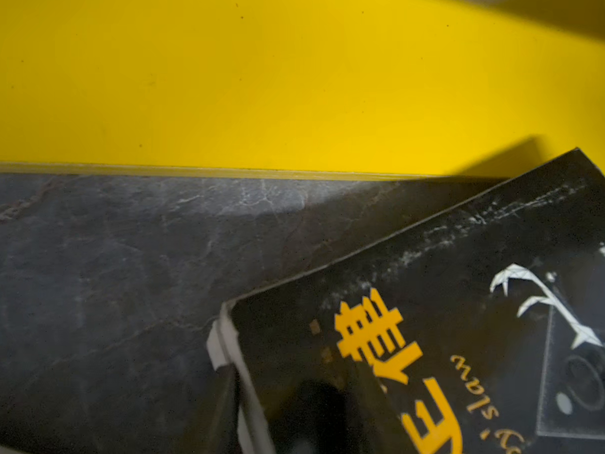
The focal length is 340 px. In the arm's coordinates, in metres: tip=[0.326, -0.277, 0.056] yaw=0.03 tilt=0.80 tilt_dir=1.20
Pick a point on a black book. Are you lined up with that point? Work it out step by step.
Black book: at (565, 375)
Where the gripper would land if lowered vertically: (282, 388)
Offset right in the image ≈ 0.104 m
Offset up in the image ≈ -0.004 m
Image right, in the arm's axes = (cos(yaw), sin(yaw)) = (cos(0.03), sin(0.03)) = (1.000, 0.030)
Image up, in the arm's axes = (-sin(yaw), cos(yaw)) = (-0.030, 1.000)
Move = offset right × image right + offset up × image up = 0.104 × (1.000, 0.030) + (-0.004) × (-0.030, 1.000) = (0.104, -0.001) m
Goal = tip + move = (0.326, -0.277) + (0.104, -0.001) = (0.430, -0.278) m
Length of the move = √(0.104² + (-0.001)²) = 0.104 m
Lined up (within 0.02 m)? 0.104 ≥ 0.02, so no
